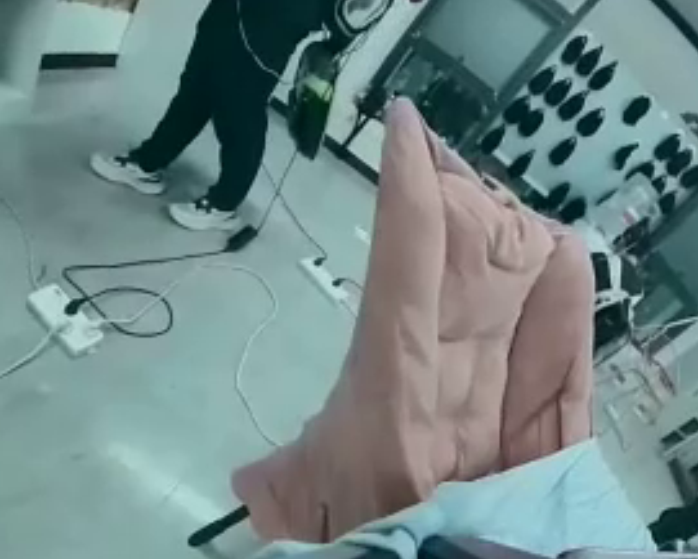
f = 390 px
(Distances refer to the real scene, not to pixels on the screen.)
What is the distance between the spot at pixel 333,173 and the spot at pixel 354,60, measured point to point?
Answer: 0.92 meters.
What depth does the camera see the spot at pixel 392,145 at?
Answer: 0.34 meters.
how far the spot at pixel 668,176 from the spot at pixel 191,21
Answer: 3.53 meters.
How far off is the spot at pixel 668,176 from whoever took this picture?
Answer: 2.57 meters.
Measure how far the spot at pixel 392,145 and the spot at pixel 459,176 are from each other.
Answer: 0.15 meters.
